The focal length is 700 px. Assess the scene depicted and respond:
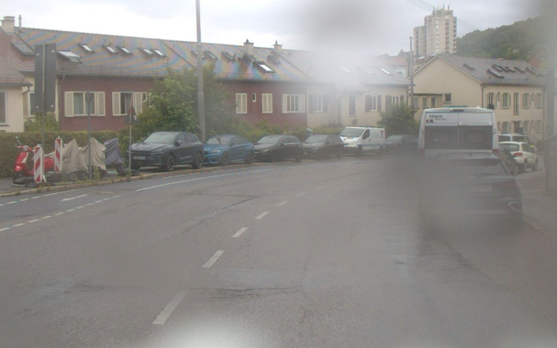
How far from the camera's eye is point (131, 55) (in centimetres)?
4722

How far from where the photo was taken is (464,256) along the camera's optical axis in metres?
10.5

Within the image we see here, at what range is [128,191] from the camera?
20.7 metres

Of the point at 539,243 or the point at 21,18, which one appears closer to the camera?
the point at 539,243

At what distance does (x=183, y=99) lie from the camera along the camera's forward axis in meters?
41.1

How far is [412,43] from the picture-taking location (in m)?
59.9

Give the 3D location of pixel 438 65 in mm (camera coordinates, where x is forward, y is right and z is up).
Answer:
(72207, 16571, 10746)

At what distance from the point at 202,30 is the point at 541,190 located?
2026cm

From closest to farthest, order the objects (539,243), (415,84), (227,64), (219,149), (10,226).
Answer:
1. (539,243)
2. (10,226)
3. (219,149)
4. (227,64)
5. (415,84)

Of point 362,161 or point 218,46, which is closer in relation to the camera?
point 362,161

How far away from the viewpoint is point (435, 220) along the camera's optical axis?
13.4 meters

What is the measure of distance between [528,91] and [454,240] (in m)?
68.4

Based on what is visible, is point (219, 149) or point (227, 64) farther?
point (227, 64)

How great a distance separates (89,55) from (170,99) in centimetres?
943

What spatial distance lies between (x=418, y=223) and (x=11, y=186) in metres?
12.9

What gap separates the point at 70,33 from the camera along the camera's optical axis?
1827 inches

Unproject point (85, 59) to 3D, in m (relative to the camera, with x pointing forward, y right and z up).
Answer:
(43.53, -12.08, 6.80)

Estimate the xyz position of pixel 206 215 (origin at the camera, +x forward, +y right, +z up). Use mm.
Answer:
(15521, -1588, -868)

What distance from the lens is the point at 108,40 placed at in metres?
48.2

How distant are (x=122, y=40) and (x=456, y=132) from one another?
35933mm

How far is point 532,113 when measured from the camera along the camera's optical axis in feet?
251

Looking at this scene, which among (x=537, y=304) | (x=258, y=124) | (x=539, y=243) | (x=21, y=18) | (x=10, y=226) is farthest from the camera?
(x=258, y=124)

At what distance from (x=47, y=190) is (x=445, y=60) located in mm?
57150
